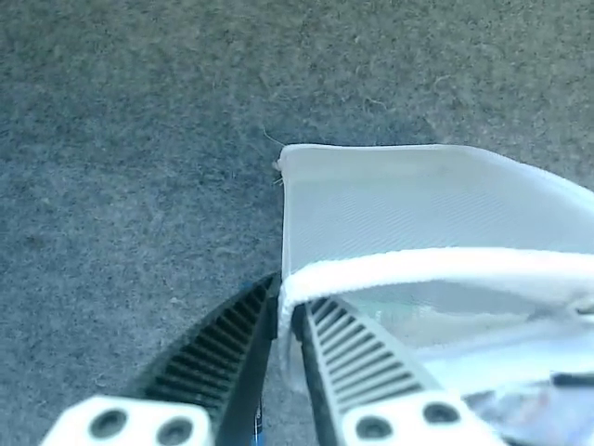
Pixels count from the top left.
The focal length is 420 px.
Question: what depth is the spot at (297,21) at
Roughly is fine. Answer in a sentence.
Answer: Along the camera's viewing axis, the spot at (297,21) is 30 centimeters out.

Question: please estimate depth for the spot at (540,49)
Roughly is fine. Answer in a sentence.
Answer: From where the picture was taken, the spot at (540,49) is about 30 centimeters away.

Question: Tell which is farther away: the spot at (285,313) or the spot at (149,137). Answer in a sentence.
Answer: Out of the spot at (285,313) and the spot at (149,137), the one further from the camera is the spot at (149,137).

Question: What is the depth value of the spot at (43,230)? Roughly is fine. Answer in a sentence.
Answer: The spot at (43,230) lies at roughly 29 centimeters from the camera.

